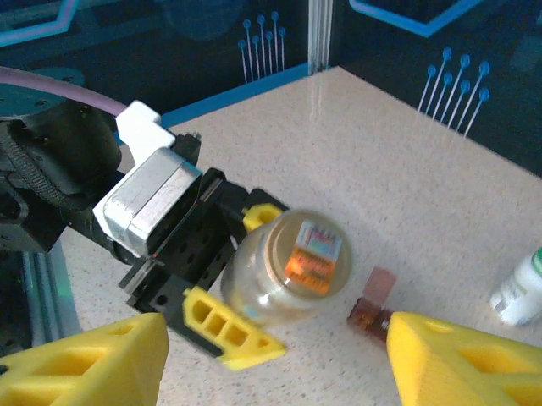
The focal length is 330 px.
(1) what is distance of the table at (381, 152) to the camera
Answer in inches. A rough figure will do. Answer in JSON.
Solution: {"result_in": 24}
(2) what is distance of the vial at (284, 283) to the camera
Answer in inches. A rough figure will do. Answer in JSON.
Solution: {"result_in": 5}
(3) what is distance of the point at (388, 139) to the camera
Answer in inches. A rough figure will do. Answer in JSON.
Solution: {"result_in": 25}
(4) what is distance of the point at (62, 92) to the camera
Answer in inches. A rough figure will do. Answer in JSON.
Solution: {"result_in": 6}
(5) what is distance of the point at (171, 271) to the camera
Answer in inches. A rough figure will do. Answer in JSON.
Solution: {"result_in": 8}
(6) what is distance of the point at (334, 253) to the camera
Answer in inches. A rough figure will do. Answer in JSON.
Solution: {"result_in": 5}
